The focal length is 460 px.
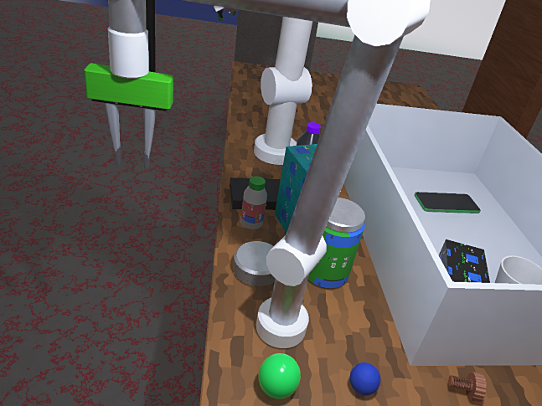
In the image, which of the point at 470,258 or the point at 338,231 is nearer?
the point at 338,231

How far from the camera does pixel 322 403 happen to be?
0.63 m

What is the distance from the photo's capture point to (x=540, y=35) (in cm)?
176.8

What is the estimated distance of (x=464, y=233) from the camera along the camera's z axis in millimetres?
988

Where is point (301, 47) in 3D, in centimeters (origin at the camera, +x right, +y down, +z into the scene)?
(6.7, -33.5, 97.4)

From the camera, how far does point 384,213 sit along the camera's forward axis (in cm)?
83.0

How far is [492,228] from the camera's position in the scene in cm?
102.0

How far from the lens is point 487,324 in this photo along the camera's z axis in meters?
0.65

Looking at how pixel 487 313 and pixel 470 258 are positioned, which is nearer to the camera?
pixel 487 313

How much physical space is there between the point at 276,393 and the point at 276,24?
209.8 cm

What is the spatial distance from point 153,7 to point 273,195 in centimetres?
196.5

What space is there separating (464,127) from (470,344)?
0.64 m

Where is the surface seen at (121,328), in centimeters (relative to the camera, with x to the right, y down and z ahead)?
(-51.1, 43.1, 162.2)

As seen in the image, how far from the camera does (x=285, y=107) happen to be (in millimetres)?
1055

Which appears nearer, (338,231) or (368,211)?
(338,231)

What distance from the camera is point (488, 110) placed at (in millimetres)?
2102

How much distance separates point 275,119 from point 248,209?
28.7cm
